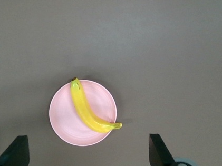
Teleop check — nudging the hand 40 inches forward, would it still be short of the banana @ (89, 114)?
No.
